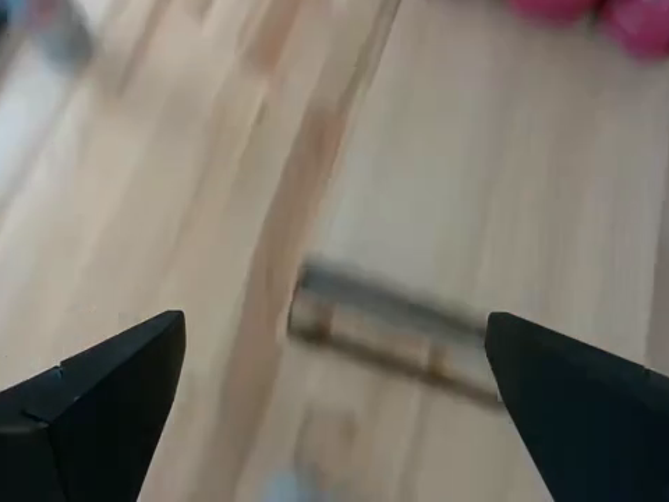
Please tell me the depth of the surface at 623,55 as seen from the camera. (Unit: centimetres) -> Roughly 32.7 cm.
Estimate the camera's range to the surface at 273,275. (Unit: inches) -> It's roughly 15.7 in from the lens.
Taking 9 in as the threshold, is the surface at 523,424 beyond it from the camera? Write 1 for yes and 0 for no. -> 0
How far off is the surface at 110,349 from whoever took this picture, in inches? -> Roughly 3.1 in from the viewpoint.
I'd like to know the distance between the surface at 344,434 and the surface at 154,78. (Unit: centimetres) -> My estimate is 38.1 cm.
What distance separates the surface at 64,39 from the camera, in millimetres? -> 406 mm, roughly.
